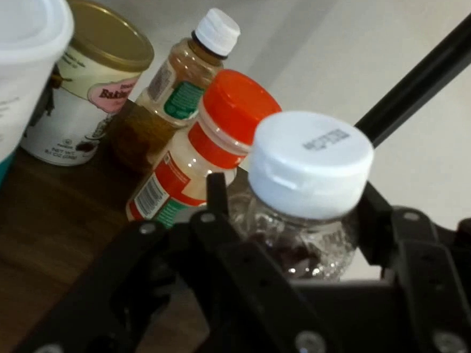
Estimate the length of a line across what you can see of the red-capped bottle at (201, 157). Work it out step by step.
True span ≈ 5.1 cm
Endpoints: (172, 137), (233, 179)
Span in pixels = √((233 − 172)² + (179 − 137)²) = 74 px
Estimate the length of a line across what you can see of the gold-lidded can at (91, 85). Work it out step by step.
True span ≈ 11.7 cm
Endpoints: (67, 166), (113, 12)
Span in pixels = √((113 − 67)² + (166 − 12)²) = 161 px
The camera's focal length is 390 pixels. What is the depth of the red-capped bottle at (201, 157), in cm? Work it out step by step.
Distance from the camera = focal length × true span / span in pixels = 390 × 5.1 / 74 = 26.9 cm
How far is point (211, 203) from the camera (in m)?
0.139
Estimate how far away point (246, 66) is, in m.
0.494
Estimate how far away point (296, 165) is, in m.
0.122
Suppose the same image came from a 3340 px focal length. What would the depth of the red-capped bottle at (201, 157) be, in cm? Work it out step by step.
Distance from the camera = focal length × true span / span in pixels = 3340 × 5.1 / 74 = 230.2 cm
